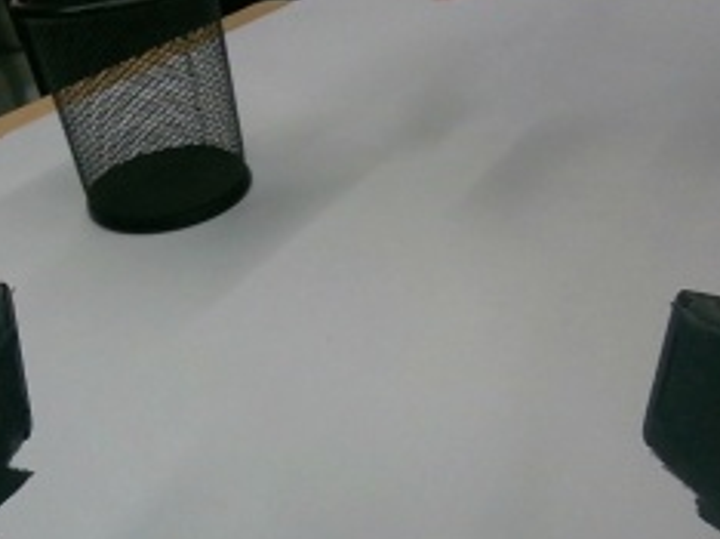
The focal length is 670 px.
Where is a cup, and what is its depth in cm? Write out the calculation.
Location: (140, 103)
Opposite edges: (57, 110), (231, 87)
Size in the image = √((231 − 57)² + (110 − 87)²) = 176 px
Actual size ≈ 7.6 cm
Distance = focal length × actual size ÷ size in the image = 670 × 7.6 ÷ 176 = 28.9 cm
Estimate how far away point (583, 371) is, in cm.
20.7
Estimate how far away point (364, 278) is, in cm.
26.1
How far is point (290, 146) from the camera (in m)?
0.367
